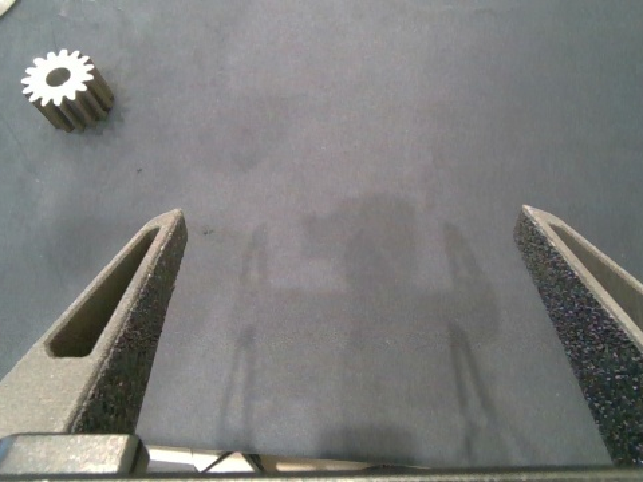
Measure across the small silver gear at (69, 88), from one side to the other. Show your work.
Actual size ≈ 4.0 cm
Opposite edges: (43, 114), (93, 65)
Size in pixels = √((93 − 43)² + (114 − 65)²) = 70 px
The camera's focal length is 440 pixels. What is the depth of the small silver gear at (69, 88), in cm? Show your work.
Distance = focal length × actual size / size in pixels = 440 × 4.0 / 70 = 25.1 cm
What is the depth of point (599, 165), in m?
0.239
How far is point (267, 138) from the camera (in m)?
0.256
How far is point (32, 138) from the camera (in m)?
0.265
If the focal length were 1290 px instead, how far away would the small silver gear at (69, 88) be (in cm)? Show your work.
Distance = focal length × actual size / size in pixels = 1290 × 4.0 / 70 = 73.7 cm
